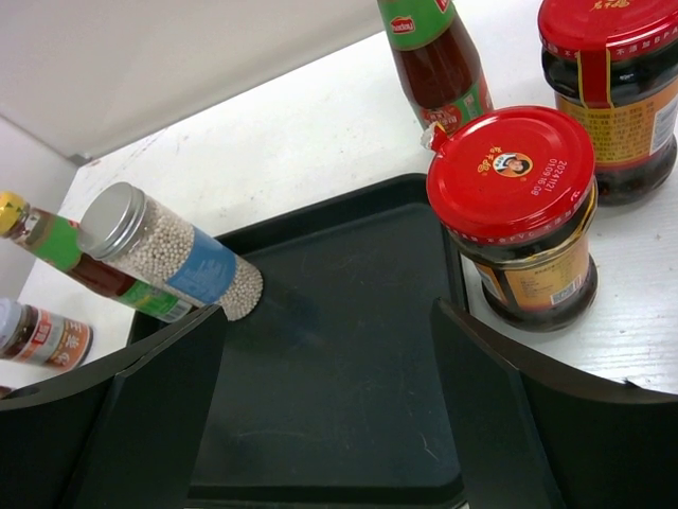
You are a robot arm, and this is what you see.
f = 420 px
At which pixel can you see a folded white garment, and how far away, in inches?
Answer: There isn't a folded white garment in this view.
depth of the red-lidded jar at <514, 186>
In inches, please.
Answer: The camera sees the red-lidded jar at <514, 186> at a depth of 6.5 inches.
